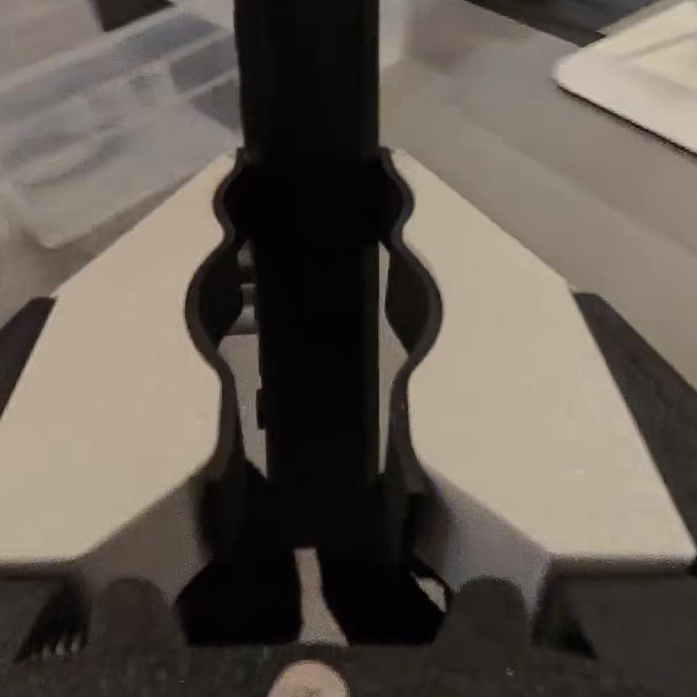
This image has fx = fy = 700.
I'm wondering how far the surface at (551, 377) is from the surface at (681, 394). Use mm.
14 millimeters
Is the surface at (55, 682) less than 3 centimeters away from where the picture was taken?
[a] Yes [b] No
b
